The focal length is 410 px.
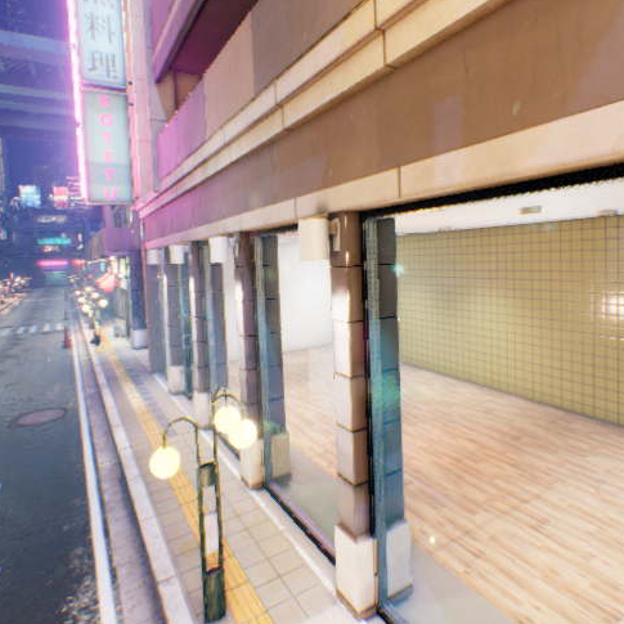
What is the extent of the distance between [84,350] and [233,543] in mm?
16788

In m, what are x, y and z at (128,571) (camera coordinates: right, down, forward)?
(-2.40, 3.35, 5.59)

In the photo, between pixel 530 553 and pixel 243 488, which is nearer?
pixel 530 553

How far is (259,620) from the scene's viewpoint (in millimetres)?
4586

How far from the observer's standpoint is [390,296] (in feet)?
14.7

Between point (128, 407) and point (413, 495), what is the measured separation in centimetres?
780

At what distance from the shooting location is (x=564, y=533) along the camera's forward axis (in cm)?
583

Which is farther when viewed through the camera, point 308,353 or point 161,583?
point 308,353

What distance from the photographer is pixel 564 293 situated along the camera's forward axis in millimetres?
9603

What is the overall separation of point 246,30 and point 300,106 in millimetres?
1754

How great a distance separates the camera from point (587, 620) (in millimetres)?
4537

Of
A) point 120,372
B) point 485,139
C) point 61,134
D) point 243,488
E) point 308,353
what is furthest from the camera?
point 61,134

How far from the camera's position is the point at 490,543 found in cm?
567

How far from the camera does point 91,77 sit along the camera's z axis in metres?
11.5

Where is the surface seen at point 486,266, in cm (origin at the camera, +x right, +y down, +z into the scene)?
(472, -126, 1120)

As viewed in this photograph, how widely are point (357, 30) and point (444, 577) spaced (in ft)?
19.2

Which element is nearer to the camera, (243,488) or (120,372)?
(243,488)

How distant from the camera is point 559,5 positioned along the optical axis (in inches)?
84.6

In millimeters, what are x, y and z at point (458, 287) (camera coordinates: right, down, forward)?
(4257, -762, 12084)

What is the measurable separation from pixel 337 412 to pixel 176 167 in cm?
665

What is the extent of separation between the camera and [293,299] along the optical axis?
16.9 meters

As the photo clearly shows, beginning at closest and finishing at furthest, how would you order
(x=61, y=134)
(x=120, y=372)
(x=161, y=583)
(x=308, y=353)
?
(x=161, y=583)
(x=120, y=372)
(x=308, y=353)
(x=61, y=134)

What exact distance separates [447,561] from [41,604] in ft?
16.1
